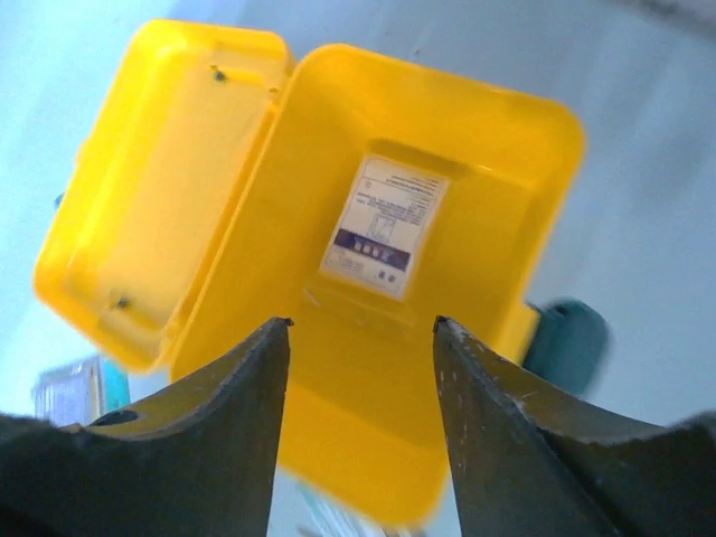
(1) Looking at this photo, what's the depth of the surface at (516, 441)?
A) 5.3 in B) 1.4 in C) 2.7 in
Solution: C) 2.7 in
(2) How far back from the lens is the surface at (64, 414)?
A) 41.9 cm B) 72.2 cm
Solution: A) 41.9 cm
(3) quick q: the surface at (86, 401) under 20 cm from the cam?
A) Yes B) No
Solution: B) No
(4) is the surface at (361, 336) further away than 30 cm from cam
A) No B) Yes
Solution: B) Yes
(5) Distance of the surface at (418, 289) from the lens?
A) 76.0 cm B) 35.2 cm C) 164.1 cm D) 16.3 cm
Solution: B) 35.2 cm
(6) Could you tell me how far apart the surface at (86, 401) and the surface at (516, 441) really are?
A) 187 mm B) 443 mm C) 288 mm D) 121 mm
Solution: B) 443 mm
